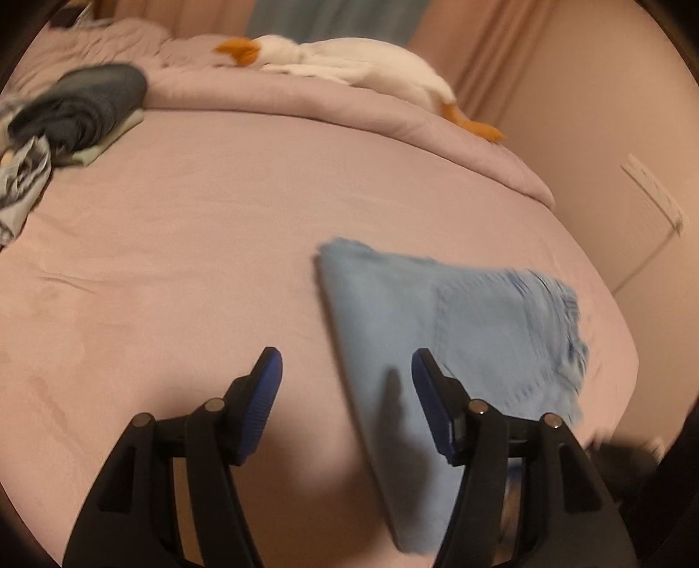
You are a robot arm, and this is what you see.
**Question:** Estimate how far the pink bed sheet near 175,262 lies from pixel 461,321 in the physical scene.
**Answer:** 192mm

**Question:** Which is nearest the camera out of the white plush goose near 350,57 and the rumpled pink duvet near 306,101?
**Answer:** the rumpled pink duvet

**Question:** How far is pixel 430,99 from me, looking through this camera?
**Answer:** 592mm

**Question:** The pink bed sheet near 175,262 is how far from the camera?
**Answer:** 156mm

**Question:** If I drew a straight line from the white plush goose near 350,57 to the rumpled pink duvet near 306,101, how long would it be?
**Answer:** 275mm

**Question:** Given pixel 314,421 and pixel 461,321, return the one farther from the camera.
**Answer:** pixel 461,321

